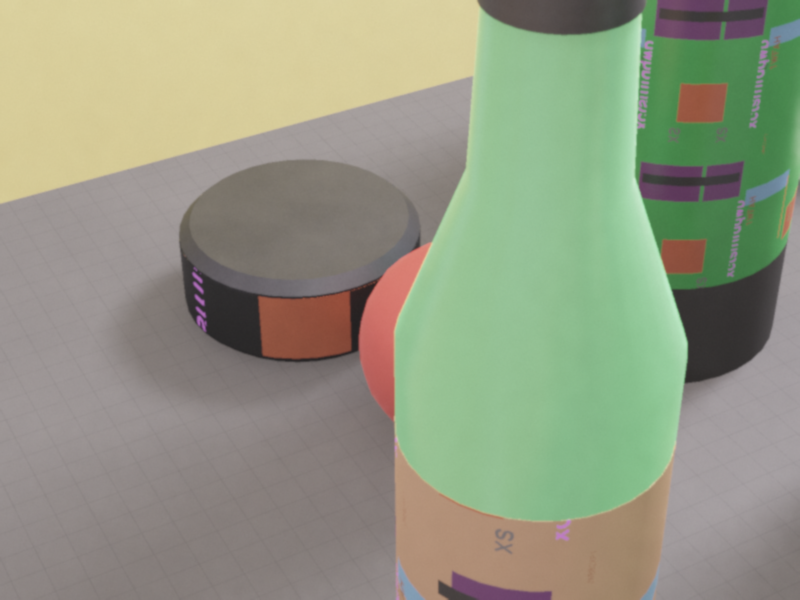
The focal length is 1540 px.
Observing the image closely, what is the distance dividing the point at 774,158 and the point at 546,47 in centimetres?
23.5

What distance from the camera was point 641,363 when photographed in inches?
11.64

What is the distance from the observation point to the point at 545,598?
320mm

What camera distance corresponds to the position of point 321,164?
1.870 ft

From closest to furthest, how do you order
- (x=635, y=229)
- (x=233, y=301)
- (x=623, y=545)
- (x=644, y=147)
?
(x=635, y=229) → (x=623, y=545) → (x=644, y=147) → (x=233, y=301)

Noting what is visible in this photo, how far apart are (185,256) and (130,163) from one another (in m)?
0.40

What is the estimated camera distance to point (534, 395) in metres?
0.29

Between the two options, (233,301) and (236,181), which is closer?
(233,301)

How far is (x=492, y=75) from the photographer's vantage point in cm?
27.2

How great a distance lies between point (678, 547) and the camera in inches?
18.11

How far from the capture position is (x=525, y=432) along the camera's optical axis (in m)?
0.29

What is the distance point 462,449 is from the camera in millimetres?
302

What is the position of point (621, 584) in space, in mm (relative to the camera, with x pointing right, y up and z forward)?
(47, -60, 326)

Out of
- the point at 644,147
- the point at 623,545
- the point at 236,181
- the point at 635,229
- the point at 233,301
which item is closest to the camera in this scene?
the point at 635,229

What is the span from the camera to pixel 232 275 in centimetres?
51.6

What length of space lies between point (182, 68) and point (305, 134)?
26.3cm

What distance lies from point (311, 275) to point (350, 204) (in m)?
0.04

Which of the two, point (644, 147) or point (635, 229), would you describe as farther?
point (644, 147)

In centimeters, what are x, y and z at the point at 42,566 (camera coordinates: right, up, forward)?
(-10.5, -7.9, 45.5)

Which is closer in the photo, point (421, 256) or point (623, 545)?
point (623, 545)

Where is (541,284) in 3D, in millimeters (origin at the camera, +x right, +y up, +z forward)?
(26, 3, 285)

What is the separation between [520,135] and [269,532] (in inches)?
8.85

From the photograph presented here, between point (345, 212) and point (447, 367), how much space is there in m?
0.25
